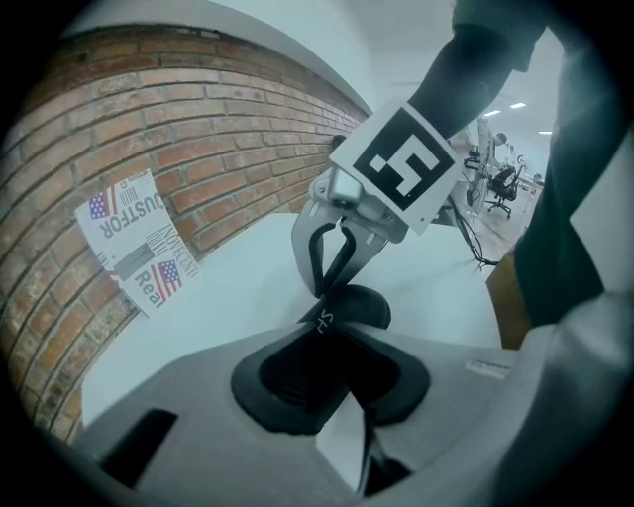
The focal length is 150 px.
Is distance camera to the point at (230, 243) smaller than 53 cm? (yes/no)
Yes
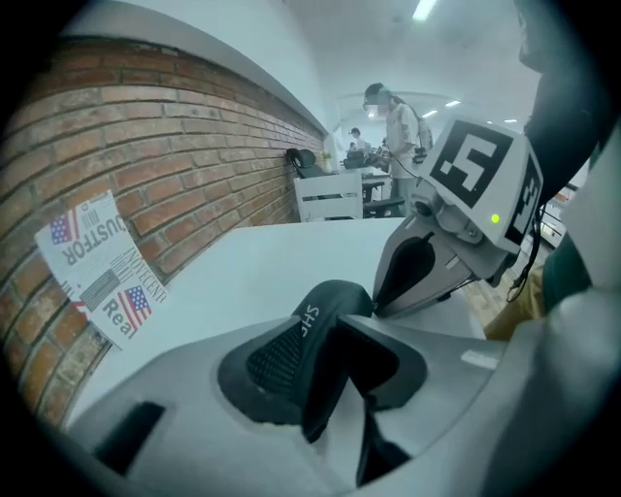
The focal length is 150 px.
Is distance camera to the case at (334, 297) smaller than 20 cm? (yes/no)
Yes
